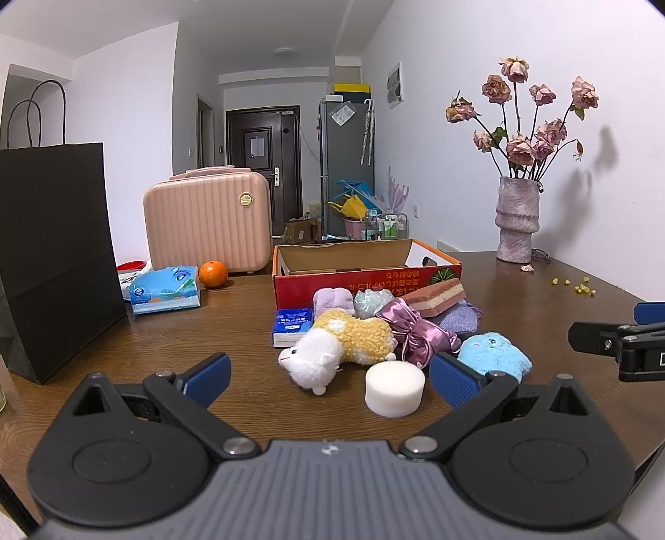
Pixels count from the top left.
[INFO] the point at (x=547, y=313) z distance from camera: 0.47 meters.
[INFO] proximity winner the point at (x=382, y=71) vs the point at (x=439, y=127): The point at (x=439, y=127).
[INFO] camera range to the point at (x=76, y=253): 0.37 meters.
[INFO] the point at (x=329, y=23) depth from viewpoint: 2.51 meters.
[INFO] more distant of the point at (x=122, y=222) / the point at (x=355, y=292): The point at (x=122, y=222).
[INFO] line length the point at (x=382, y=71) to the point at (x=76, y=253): 2.97 meters.
